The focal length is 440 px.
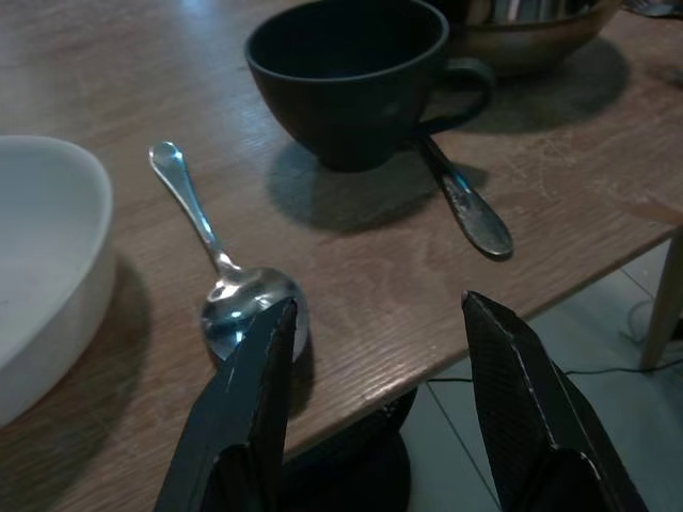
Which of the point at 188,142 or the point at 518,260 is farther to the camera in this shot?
the point at 188,142

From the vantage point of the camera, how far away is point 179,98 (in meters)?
0.33

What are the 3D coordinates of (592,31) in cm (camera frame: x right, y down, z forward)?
(14.9, -13.6, 26.2)

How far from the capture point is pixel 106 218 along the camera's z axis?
0.524ft

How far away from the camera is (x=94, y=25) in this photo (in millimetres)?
456

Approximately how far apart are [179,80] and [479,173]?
25.5 centimetres

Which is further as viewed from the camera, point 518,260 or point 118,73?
point 118,73

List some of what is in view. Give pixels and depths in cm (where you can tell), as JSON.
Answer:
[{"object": "spoon", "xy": [220, 268], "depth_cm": 20.9}, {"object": "dark mug", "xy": [353, 75]}]

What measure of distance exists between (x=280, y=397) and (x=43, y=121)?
0.35 m

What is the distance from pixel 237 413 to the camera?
69 millimetres

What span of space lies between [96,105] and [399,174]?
247 millimetres

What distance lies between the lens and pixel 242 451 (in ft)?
0.21

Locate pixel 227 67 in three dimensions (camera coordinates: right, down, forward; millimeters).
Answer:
(-99, -157, 362)

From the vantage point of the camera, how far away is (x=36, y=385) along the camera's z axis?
0.14m

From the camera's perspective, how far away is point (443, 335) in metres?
0.18

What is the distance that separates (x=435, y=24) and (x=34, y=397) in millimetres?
233

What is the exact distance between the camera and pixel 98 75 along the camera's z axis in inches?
14.53
